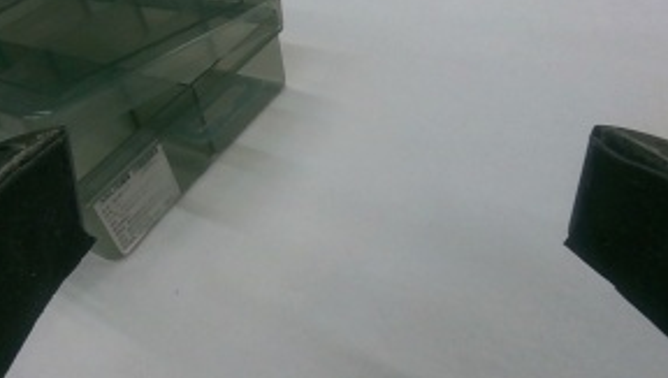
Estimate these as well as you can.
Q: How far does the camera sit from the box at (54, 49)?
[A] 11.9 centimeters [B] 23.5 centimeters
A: [B] 23.5 centimeters
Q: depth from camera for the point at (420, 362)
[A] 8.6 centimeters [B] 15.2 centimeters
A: [B] 15.2 centimeters
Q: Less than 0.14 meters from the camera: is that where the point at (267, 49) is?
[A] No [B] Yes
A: [A] No
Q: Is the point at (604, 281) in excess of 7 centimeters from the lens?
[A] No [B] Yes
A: [B] Yes
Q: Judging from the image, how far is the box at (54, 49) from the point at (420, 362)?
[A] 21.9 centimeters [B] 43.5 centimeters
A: [A] 21.9 centimeters
